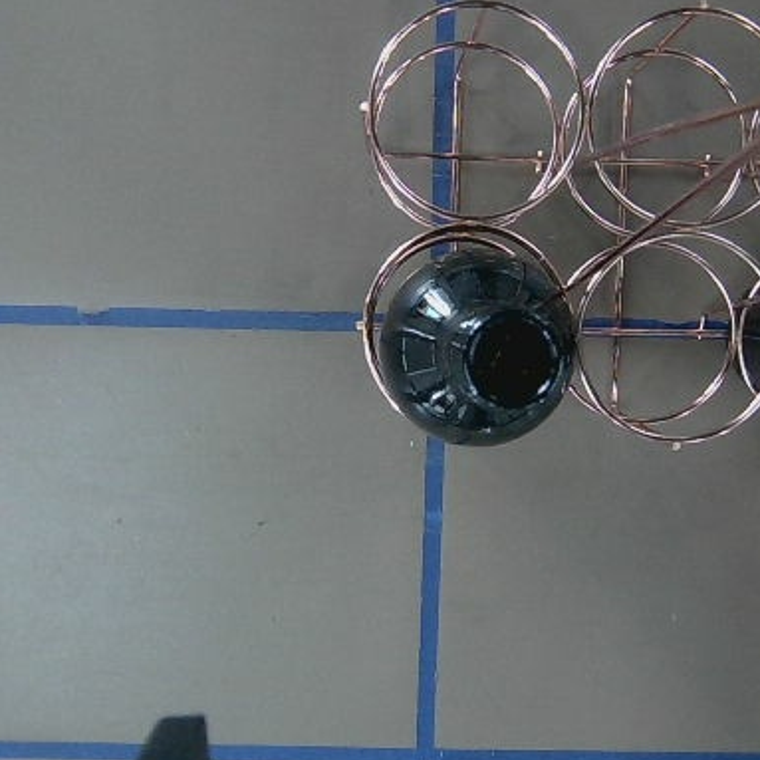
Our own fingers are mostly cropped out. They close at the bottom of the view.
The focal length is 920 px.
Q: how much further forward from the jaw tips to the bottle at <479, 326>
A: around 7.8 centimeters
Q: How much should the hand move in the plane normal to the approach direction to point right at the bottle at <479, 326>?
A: right 0.4 centimeters, up 6.8 centimeters
